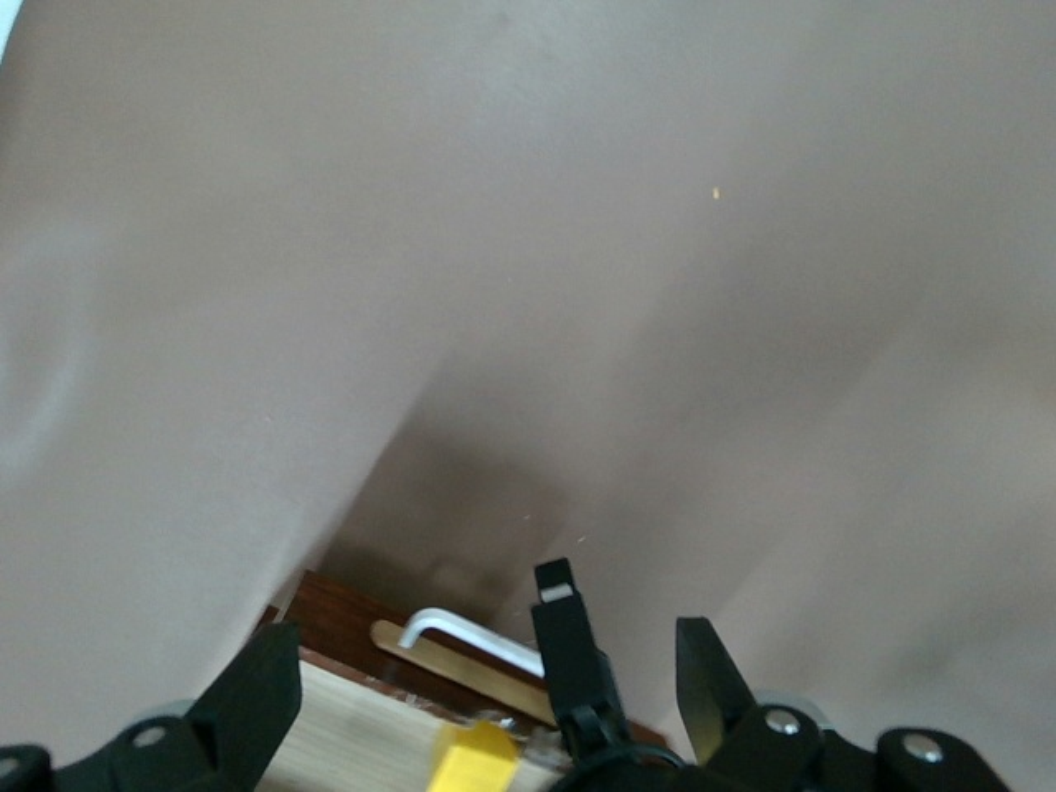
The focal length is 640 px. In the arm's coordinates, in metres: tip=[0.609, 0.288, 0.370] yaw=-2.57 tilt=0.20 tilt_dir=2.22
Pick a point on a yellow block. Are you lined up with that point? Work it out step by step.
Yellow block: pixel (474, 759)
Going straight down, the gripper lands at: (506, 331)
Error right in the image ~ -0.027 m
Error up in the image ~ -0.262 m
Image right, in the arm's axes = (cos(yaw), sin(yaw)) = (cos(-2.57), sin(-2.57)) = (-0.841, -0.541)
Image up, in the arm's axes = (-sin(yaw), cos(yaw)) = (0.541, -0.841)
Move = error right * image right + error up * image up = -0.027 * (-0.841, -0.541) + (-0.262) * (0.541, -0.841) = (-0.119, 0.235) m
New position = tip + move = (0.609, 0.288) + (-0.119, 0.235) = (0.490, 0.523) m
Length of the move = sqrt((-0.119)**2 + 0.235**2) = 0.263 m
Lined up (within 0.02 m)? 0.263 >= 0.02, so no
